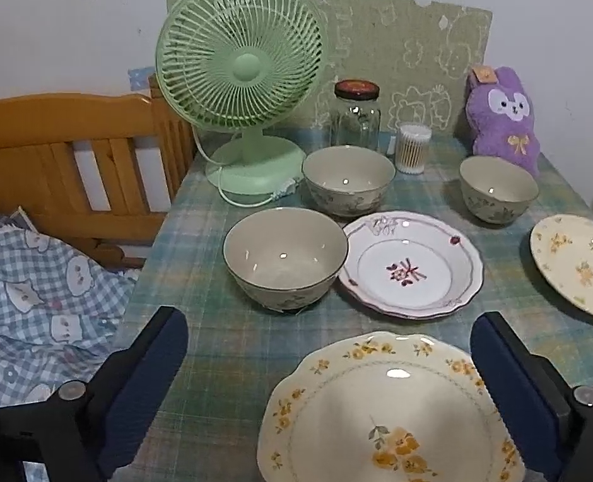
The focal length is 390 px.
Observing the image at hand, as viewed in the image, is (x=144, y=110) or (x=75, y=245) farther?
(x=75, y=245)

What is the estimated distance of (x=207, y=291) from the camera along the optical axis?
438 millimetres

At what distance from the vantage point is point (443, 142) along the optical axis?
0.707 metres

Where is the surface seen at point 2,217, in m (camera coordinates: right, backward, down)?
(-0.775, -0.802, -0.038)

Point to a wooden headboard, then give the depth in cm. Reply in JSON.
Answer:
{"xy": [40, 155], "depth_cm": 74.0}

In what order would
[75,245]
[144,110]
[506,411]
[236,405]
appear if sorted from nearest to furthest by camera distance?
[506,411] < [236,405] < [144,110] < [75,245]

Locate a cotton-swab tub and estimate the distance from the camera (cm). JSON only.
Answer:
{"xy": [413, 149], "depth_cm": 60.3}

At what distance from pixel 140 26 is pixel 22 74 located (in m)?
0.323

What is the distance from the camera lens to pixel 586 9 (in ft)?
1.674

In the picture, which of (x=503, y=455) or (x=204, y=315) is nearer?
(x=503, y=455)

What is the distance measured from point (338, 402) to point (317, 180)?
1.023ft

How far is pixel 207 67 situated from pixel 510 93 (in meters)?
0.529

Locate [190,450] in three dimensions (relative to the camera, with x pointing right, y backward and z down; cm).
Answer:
(-9.5, -29.5, 18.3)

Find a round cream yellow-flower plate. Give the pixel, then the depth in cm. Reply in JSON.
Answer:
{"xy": [592, 265], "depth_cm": 43.5}

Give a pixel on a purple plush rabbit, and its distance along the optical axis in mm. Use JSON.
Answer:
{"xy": [504, 117], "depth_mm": 580}

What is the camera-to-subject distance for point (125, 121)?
69.0 centimetres

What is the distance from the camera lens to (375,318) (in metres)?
0.406

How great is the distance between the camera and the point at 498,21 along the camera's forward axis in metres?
0.565

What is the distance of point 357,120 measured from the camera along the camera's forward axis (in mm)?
567

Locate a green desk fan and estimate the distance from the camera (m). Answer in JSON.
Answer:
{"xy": [241, 73], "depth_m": 0.423}

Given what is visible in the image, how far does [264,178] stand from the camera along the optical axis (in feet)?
1.939

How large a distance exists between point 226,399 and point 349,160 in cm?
37.2

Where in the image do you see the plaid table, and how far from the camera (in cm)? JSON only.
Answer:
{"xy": [210, 332], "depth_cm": 39.5}
